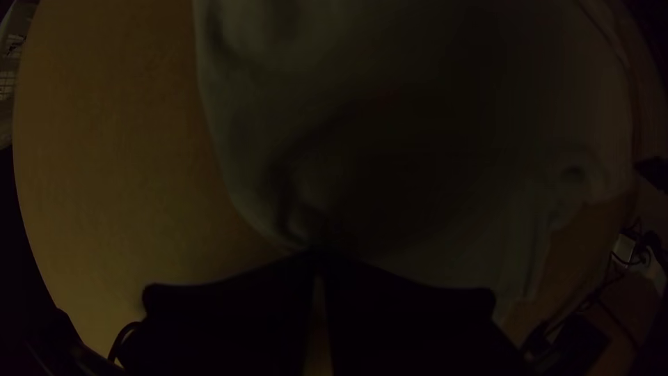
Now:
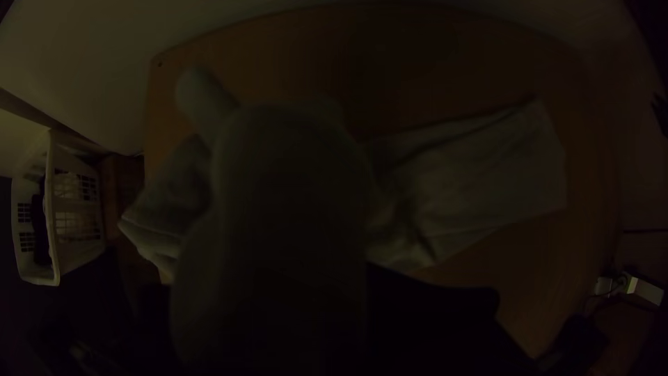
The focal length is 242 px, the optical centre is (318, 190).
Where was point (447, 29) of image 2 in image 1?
out of view
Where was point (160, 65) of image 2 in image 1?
out of view
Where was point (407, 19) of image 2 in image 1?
out of view
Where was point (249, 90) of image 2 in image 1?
out of view
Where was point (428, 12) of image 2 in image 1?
out of view
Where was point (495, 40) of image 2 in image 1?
out of view
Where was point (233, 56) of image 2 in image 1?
out of view
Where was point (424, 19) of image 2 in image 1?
out of view
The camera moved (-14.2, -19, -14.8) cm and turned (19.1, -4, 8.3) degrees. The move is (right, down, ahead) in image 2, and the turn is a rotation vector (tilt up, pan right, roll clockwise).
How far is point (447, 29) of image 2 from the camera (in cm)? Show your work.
Same point in image 1: out of view, so can't triangulate
Depth ≈ 31.1 cm
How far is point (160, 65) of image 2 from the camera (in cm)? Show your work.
Same point in image 1: out of view, so can't triangulate
Depth ≈ 31.6 cm
